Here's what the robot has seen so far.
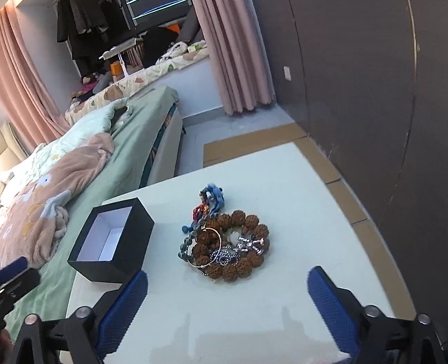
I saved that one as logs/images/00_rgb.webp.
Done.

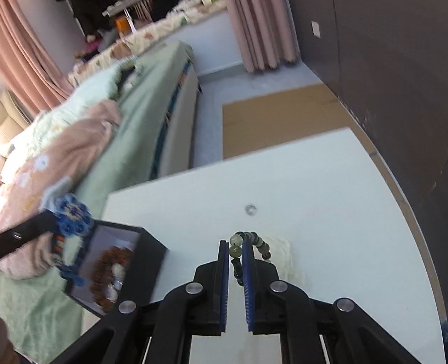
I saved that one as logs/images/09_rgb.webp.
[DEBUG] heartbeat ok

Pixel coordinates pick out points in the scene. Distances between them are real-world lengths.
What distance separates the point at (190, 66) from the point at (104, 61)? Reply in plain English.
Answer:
Straight-line distance, the point at (190, 66) to the point at (104, 61): 81 cm.
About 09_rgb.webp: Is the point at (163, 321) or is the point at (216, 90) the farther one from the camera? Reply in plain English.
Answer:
When the point at (163, 321) and the point at (216, 90) are compared by camera distance, the farther is the point at (216, 90).
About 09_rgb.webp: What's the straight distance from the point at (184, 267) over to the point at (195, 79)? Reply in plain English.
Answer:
From the point at (184, 267) to the point at (195, 79) it is 148 cm.
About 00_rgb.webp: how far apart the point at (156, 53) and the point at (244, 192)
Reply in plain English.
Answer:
The estimated distance from the point at (244, 192) to the point at (156, 53) is 198 cm.
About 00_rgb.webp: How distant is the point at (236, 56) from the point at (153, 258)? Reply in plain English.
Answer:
The Euclidean distance from the point at (153, 258) to the point at (236, 56) measures 157 cm.
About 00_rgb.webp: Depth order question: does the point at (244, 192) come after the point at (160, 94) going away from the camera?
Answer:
nope
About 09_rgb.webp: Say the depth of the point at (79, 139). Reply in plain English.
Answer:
Seen from the camera, the point at (79, 139) lies at a depth of 52 cm.
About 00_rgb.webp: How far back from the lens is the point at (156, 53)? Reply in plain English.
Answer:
The estimated depth of the point at (156, 53) from the camera is 169 cm.
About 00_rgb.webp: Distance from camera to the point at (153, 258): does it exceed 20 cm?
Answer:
yep
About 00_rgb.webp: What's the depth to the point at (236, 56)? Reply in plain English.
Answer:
The point at (236, 56) has a depth from the camera of 141 cm.
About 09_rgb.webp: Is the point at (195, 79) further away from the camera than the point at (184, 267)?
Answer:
yep
